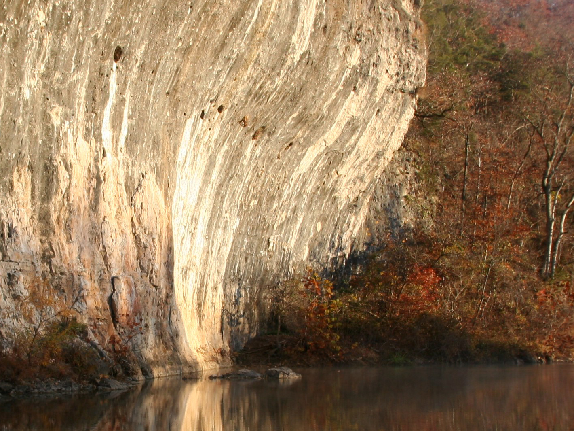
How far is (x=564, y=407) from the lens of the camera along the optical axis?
14807mm

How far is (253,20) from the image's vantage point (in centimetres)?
2215

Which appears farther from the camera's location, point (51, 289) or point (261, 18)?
point (261, 18)

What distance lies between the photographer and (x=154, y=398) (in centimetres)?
1572

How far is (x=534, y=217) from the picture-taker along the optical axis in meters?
39.5

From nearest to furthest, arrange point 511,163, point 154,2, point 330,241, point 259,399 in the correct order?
1. point 259,399
2. point 154,2
3. point 330,241
4. point 511,163

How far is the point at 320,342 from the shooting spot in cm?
2742

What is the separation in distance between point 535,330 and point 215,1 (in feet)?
52.9

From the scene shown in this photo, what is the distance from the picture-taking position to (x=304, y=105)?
26423 mm

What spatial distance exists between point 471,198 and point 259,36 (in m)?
17.2

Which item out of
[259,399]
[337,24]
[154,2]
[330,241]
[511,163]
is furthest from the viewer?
[511,163]

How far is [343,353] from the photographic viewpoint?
2786cm

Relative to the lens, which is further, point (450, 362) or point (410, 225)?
point (410, 225)

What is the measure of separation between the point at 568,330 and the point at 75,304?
19.5 m

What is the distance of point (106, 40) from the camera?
18.7 meters

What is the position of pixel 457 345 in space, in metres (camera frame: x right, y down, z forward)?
(4.79, 3.70, 29.31)

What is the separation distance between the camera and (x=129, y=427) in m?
11.6

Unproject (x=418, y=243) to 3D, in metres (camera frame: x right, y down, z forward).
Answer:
(4.21, 0.94, 33.57)

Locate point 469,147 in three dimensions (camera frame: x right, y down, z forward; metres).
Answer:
(6.57, -2.48, 38.03)

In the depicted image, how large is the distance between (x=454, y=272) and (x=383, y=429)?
20474mm

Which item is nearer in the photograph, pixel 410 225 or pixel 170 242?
pixel 170 242

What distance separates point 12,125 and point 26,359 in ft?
13.4

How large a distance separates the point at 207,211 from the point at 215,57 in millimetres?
4142
